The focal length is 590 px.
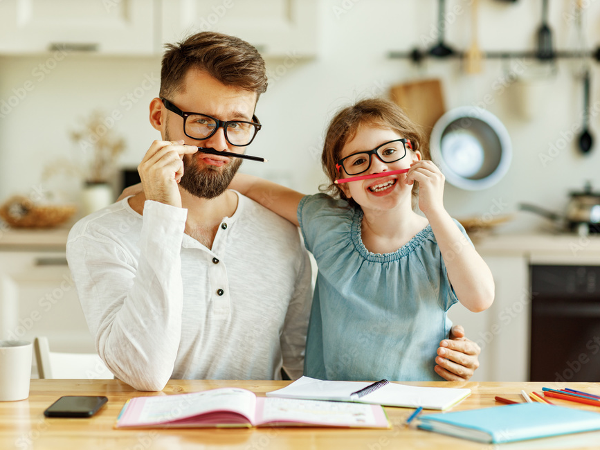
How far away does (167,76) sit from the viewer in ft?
4.87

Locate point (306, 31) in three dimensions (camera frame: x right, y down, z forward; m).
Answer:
(0.03, -0.93, 2.86)

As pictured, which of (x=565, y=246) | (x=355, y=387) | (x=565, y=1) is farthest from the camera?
(x=565, y=1)

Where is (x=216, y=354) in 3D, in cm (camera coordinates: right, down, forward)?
(-20, 32, 145)

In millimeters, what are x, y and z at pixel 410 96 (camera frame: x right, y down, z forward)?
(586, -680, 3147)

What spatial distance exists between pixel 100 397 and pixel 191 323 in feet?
1.34

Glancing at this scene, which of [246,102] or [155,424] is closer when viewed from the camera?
[155,424]

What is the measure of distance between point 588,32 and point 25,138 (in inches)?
120

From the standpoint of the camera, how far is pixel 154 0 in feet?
9.23

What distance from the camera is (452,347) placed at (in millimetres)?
1306

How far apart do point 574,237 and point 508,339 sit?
0.62 meters

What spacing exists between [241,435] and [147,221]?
48cm

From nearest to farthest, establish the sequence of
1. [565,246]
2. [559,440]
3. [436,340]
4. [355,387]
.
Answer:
[559,440] < [355,387] < [436,340] < [565,246]

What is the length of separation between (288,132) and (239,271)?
1828 mm

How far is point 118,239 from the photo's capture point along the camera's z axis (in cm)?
137

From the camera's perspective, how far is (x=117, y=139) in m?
3.16

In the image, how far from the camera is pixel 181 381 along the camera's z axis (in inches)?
46.7

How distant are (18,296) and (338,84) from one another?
1.91 metres

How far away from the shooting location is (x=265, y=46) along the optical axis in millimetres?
2842

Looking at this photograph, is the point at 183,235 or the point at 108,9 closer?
the point at 183,235

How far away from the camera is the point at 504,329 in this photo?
104 inches

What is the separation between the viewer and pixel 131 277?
51.3 inches

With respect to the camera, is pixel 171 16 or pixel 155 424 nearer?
pixel 155 424
